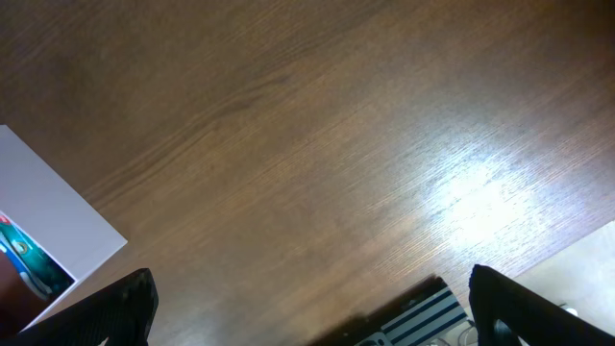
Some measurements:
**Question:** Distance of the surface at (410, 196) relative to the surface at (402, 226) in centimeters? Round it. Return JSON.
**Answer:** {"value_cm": 4}

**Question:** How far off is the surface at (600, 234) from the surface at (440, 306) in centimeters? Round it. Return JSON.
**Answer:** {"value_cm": 23}

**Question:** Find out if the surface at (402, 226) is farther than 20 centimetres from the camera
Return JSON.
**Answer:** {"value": true}

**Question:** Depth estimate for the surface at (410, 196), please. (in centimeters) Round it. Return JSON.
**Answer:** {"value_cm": 39}

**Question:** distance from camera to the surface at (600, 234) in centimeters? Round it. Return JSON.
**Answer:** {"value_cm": 40}

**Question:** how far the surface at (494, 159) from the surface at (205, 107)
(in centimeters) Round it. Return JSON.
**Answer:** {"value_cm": 35}

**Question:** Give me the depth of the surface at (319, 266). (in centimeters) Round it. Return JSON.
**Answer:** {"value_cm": 40}

